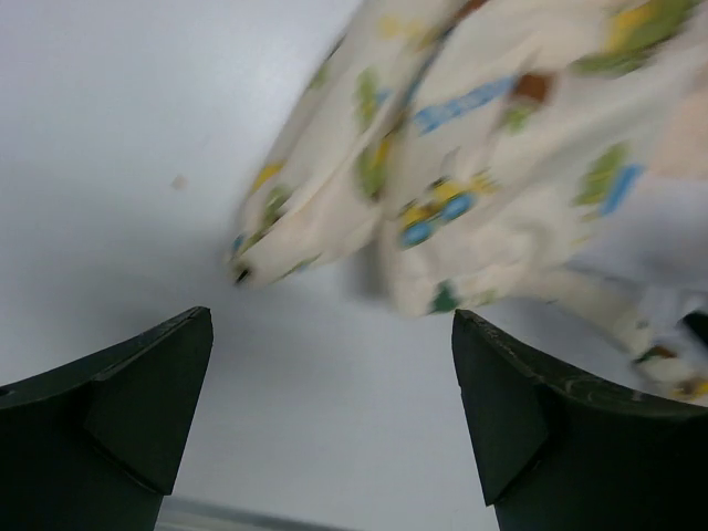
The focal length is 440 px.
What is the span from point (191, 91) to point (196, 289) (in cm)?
12.0

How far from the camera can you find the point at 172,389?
0.117 metres

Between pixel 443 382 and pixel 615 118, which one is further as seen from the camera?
pixel 443 382

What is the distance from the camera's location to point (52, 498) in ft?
0.236

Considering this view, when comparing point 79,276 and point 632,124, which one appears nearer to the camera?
point 632,124

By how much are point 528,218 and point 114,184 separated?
0.240 m

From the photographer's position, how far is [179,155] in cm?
26.0

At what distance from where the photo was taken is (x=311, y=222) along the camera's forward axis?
0.228 meters

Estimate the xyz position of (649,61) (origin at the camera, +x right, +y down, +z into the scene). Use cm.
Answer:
(15.9, -10.9, 22.4)

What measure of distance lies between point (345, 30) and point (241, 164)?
0.104 m

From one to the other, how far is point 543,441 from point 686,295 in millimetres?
312

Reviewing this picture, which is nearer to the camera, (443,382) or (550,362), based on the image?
(550,362)

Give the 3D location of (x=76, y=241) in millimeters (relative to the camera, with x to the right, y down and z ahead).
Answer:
(-160, -17, 256)

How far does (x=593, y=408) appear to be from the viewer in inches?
2.51

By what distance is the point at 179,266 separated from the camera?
0.274m

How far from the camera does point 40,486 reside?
68mm

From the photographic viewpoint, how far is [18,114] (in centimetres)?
23.5

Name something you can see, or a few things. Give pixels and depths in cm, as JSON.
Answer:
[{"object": "jacket", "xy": [520, 155], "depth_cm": 22.9}]
